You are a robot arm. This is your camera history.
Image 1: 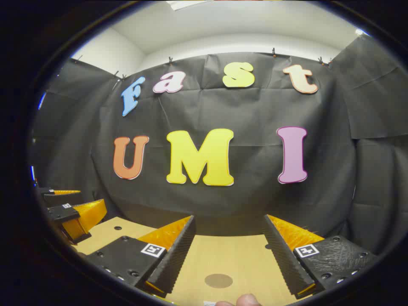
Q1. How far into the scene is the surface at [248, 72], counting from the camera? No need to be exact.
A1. 0.69 meters

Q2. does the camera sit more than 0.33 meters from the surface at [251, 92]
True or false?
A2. true

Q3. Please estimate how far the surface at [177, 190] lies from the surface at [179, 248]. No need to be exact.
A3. 0.61 meters

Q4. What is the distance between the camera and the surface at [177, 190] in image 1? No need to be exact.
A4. 0.67 meters

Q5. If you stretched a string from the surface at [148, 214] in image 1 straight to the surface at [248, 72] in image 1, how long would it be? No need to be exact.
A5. 1.17 meters

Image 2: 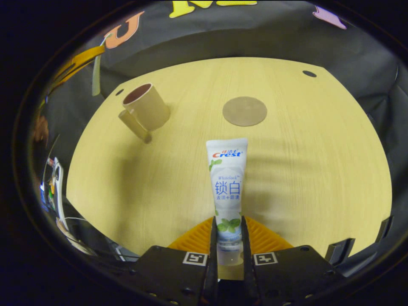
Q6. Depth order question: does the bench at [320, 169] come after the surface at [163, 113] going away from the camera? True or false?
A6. false

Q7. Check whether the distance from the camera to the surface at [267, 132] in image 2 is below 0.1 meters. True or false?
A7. false

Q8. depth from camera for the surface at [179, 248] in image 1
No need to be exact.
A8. 0.08 meters

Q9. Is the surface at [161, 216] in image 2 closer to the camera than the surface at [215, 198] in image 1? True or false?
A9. true

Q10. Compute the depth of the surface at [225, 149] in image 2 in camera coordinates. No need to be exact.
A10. 0.13 meters

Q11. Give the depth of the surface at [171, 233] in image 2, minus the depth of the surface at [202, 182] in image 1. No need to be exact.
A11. -0.47 meters

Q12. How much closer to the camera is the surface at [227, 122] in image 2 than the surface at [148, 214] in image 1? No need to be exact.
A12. 0.43 meters

